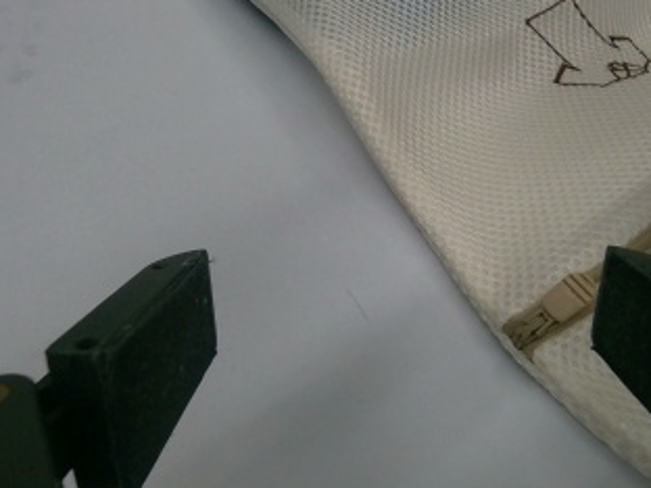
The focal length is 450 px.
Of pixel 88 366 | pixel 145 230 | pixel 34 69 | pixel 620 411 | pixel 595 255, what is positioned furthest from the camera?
pixel 34 69

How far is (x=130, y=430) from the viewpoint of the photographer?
6.9cm

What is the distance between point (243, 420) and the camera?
142mm

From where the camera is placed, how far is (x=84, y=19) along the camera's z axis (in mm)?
270

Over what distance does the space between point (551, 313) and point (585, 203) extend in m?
0.054

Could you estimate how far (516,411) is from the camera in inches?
5.46

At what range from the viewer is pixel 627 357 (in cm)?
8.4

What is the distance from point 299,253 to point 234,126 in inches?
3.08

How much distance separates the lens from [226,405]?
0.477 feet

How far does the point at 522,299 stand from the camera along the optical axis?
0.152 meters

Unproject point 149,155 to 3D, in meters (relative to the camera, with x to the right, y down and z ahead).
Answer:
(-0.078, -0.040, 0.208)

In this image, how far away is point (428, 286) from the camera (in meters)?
0.165

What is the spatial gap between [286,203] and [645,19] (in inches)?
9.16

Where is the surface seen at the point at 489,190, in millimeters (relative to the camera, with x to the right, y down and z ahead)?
(67, -22, 181)

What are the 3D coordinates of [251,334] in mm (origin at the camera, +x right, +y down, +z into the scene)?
(-25, 31, 158)

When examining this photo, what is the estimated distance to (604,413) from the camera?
0.433ft

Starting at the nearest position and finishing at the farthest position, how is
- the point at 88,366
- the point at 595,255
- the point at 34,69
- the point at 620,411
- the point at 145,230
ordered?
the point at 88,366 → the point at 620,411 → the point at 595,255 → the point at 145,230 → the point at 34,69

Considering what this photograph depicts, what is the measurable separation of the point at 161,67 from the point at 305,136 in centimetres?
9.4

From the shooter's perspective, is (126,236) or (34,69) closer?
(126,236)

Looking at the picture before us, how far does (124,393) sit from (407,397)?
0.098m

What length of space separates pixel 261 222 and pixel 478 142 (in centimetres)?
10.0

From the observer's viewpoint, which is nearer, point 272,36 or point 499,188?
point 499,188

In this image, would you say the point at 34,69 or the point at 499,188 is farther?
the point at 34,69
